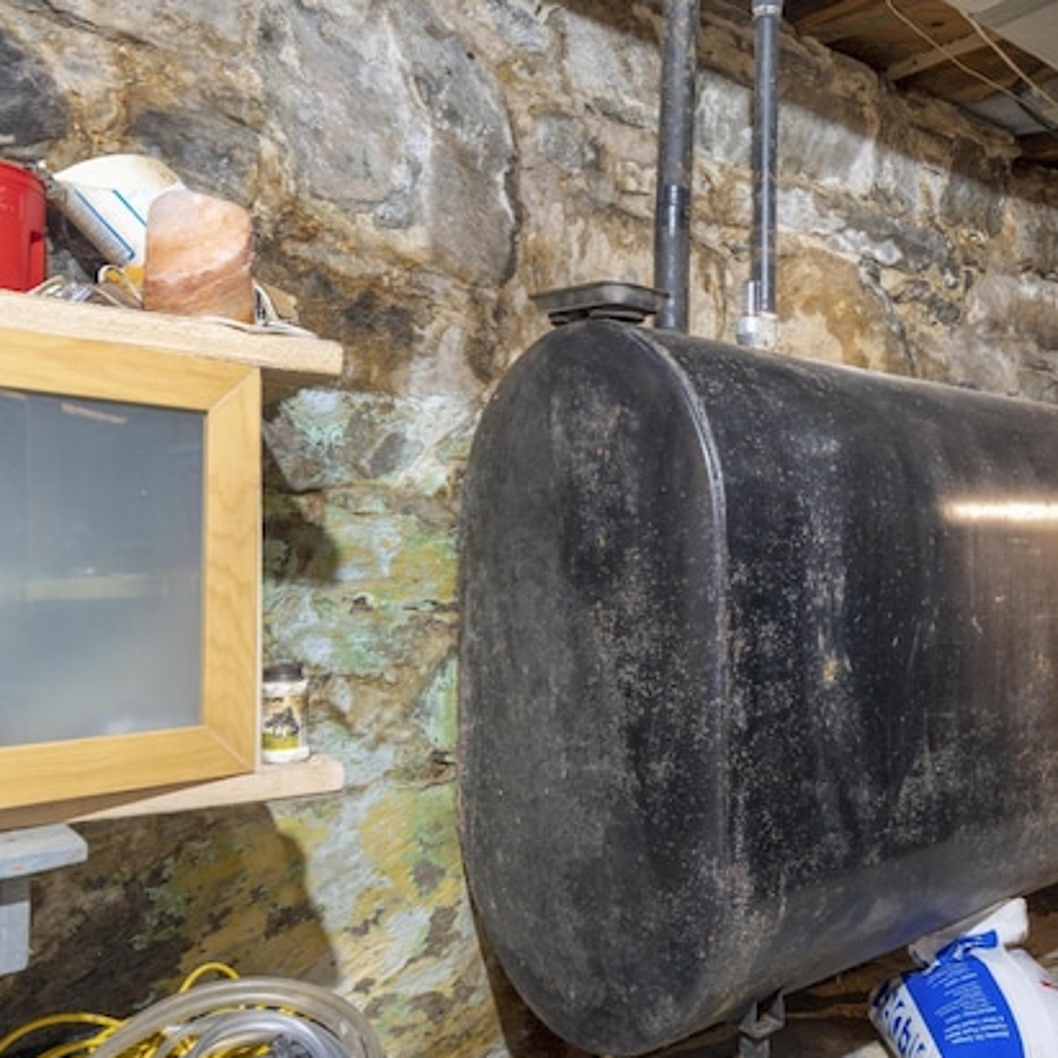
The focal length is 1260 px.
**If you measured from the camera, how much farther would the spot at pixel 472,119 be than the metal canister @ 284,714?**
About 65 centimeters.

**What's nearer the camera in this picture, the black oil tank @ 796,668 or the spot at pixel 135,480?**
The spot at pixel 135,480 is closer to the camera.

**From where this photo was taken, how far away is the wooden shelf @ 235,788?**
About 181 centimeters.

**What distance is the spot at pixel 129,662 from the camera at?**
Approximately 172 centimeters.

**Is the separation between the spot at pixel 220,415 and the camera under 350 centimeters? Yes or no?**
Yes

